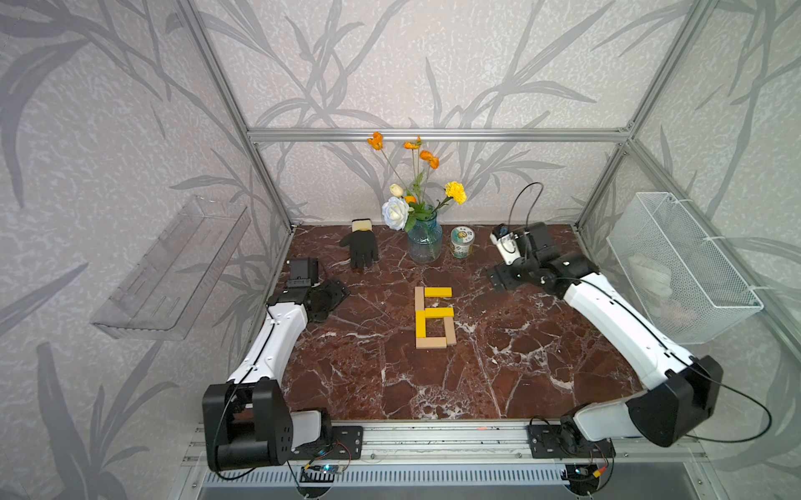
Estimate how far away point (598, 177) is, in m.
1.109
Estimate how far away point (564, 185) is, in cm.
113.9
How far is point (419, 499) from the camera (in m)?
0.689
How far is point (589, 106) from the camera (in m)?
0.922
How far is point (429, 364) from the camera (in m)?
0.880
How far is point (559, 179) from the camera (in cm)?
112.5
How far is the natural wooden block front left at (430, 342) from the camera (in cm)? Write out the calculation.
Edge pixels: (415, 342), (446, 342)
True size ≈ 9.2 cm
Apparent size = 446 - 415 = 31 px
Focal length ≈ 310 px
Depth = focal length · true size / apparent size = 310 · 9.2 / 31 = 92.0 cm
